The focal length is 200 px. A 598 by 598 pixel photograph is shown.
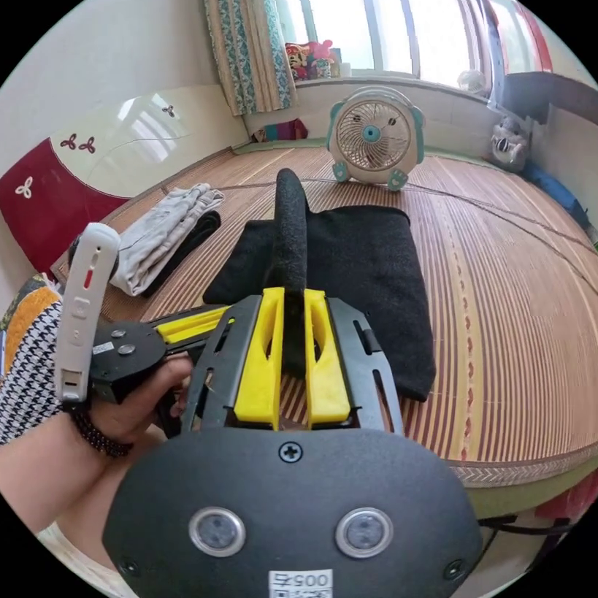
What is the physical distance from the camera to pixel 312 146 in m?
1.108

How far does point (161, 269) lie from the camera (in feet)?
1.235

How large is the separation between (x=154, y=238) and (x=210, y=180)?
2.576ft

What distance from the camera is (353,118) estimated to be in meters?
0.460

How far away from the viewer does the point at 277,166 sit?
864 mm

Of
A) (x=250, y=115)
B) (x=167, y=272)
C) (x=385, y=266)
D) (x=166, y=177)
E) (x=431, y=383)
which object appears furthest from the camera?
(x=250, y=115)

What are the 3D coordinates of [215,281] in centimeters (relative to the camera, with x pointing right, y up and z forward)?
(-15.7, 3.3, 36.6)

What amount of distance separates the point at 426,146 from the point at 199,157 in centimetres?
152.7

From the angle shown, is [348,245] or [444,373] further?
[348,245]

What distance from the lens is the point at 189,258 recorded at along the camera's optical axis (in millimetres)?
441

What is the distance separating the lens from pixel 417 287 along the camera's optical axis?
256mm

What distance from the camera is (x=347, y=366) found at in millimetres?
74

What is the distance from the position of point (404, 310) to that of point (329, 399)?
0.700 ft

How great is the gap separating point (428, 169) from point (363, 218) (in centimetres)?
65.9

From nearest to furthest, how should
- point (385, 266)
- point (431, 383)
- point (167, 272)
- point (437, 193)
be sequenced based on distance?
point (431, 383) < point (385, 266) < point (167, 272) < point (437, 193)

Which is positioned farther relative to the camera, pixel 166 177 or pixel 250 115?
pixel 250 115

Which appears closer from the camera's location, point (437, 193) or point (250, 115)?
point (437, 193)

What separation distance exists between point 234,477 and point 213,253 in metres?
0.456

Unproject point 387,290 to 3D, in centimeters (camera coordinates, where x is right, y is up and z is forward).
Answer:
(12.1, 1.2, 26.6)

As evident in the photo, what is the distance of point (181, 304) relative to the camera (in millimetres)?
350

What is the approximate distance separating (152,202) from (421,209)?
1.176 meters

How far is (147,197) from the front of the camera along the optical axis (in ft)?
2.647

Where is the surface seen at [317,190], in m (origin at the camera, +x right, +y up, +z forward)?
(0.056, 0.333, 0.577)
